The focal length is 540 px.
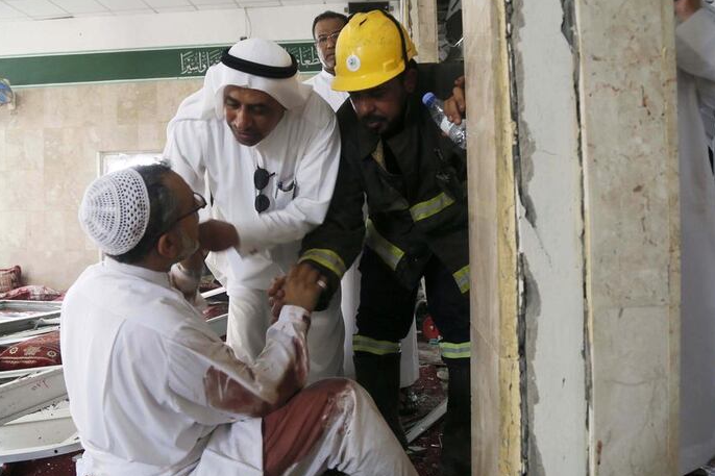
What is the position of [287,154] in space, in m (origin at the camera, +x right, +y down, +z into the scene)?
(-0.27, -0.32, 2.07)

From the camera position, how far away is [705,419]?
1452 millimetres

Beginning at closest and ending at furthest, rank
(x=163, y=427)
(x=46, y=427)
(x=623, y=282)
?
(x=623, y=282) < (x=163, y=427) < (x=46, y=427)

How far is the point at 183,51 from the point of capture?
24.8 ft

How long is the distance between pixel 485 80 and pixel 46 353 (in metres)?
2.55

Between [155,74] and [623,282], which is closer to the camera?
[623,282]

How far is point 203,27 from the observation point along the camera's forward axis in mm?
7543

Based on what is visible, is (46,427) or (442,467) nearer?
(442,467)

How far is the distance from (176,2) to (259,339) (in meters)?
6.54

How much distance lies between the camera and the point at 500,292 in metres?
1.02

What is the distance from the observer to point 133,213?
1.24 m

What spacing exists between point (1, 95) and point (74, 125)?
1057 millimetres

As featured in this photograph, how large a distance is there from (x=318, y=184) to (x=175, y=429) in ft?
3.30

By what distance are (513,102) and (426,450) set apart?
1.57 meters

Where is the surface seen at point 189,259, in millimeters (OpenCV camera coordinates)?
(-550, 71, 1761)

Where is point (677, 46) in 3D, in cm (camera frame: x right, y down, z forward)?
(85, -51, 142)

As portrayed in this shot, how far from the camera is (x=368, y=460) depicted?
1.38m

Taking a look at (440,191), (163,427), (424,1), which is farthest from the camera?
(424,1)

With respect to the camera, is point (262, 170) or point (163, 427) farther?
point (262, 170)

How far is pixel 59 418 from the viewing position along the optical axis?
8.16 ft

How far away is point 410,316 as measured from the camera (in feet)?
6.99

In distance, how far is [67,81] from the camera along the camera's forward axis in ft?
25.2

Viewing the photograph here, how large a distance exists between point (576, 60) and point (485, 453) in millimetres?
849
